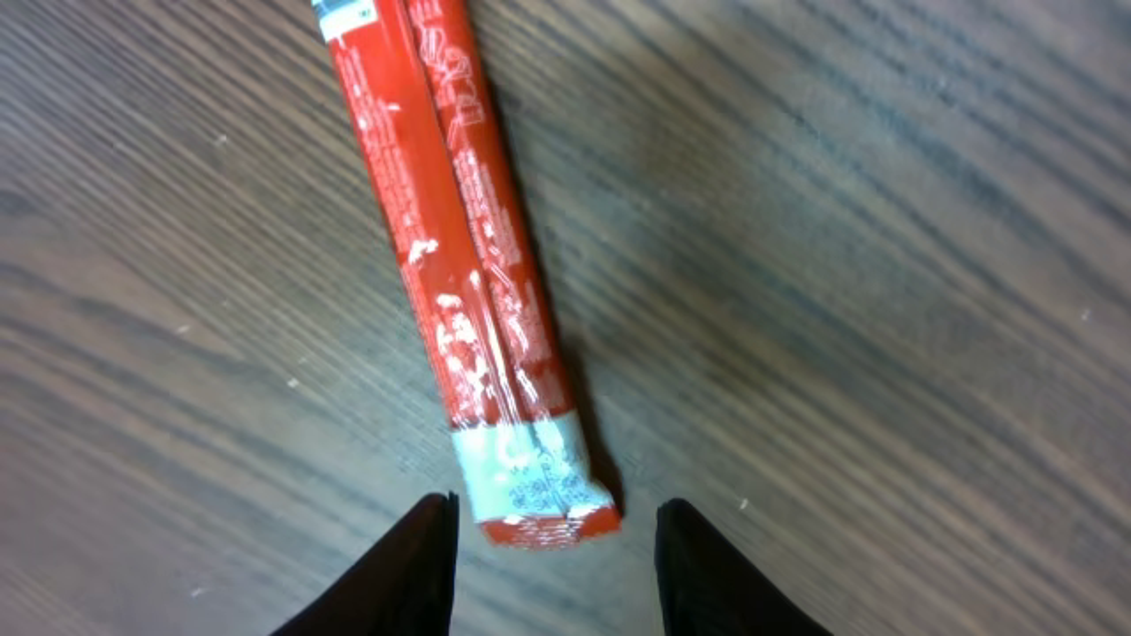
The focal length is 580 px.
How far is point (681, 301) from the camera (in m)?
0.12
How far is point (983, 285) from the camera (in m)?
0.10
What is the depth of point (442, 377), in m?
0.12
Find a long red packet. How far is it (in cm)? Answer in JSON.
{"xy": [407, 60], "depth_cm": 10.7}
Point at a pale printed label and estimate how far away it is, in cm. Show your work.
Position in the image: (523, 461)
Edges: (467, 481), (587, 463)
Apparent size = sqrt((587 - 467)**2 + (481 - 463)**2) = 121 px
Real size ~ 2.7 cm
Distance = focal length * real size / apparent size = 580 * 2.7 / 121 = 12.9 cm
